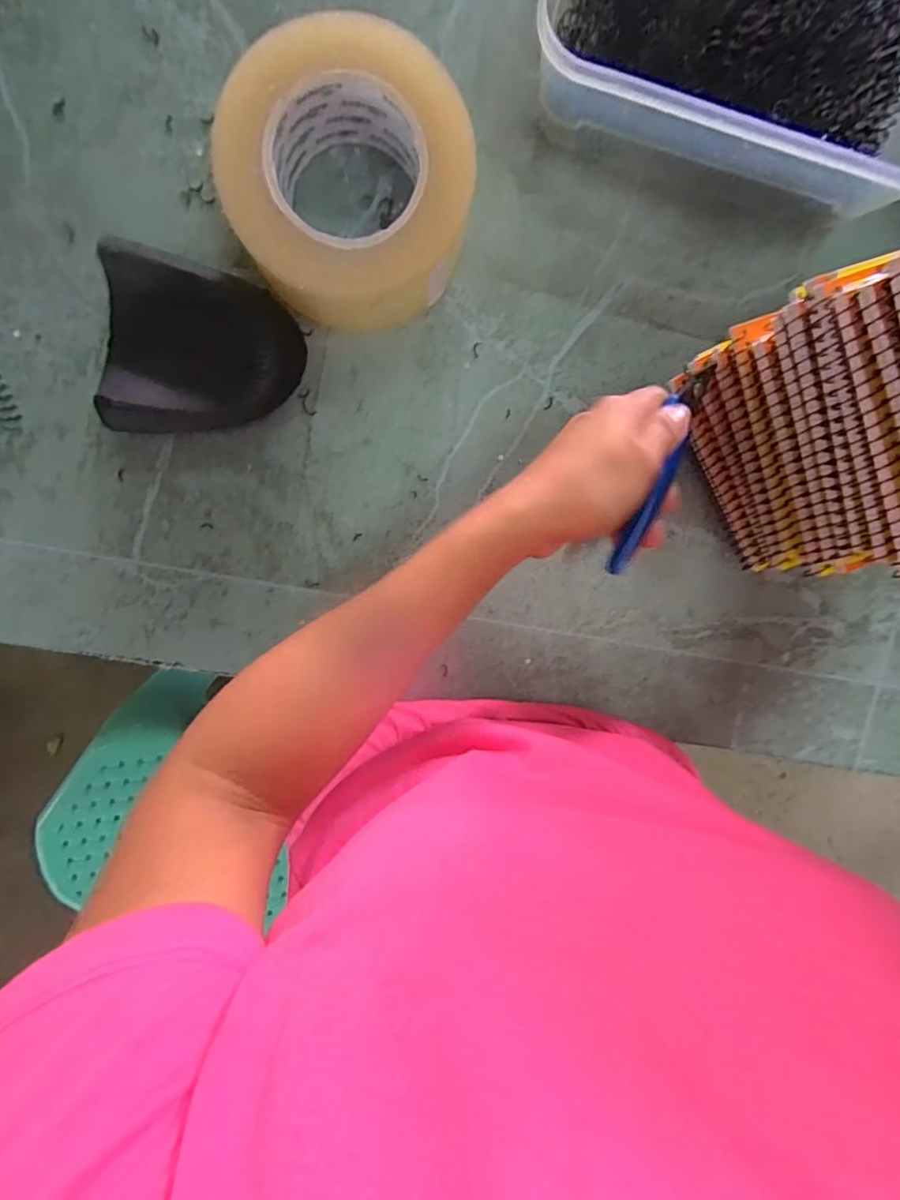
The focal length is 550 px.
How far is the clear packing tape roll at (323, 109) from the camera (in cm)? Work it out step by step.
Edge pixels: (347, 12), (347, 332)
True span ≈ 17.7 cm
Span in pixels = 332 - 12 = 320 px
Distance = focal length × true span / span in pixels = 550 × 17.7 / 320 = 30.4 cm
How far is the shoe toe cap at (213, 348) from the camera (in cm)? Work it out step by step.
Edge pixels: (106, 347), (307, 347)
True span ≈ 11.6 cm
Span in pixels = 307 - 106 = 201 px
Distance = focal length × true span / span in pixels = 550 × 11.6 / 201 = 31.7 cm
